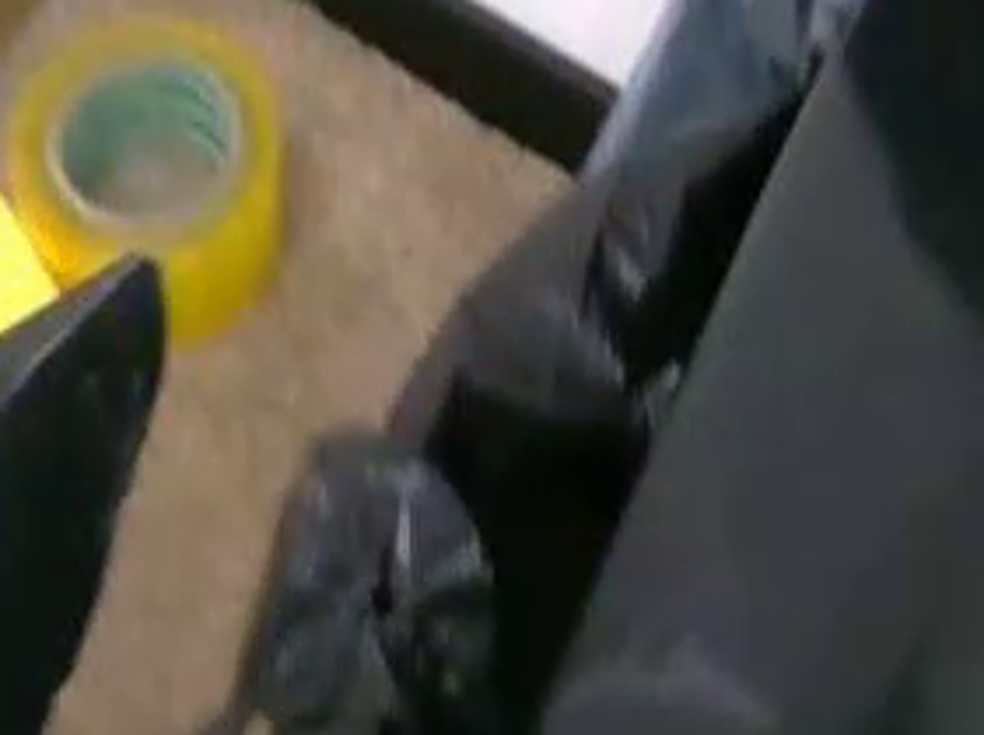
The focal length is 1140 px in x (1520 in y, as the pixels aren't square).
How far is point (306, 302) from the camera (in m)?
0.537
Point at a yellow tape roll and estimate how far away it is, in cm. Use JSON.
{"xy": [145, 131], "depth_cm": 56.0}
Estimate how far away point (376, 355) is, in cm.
52.8
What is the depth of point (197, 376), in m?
0.512
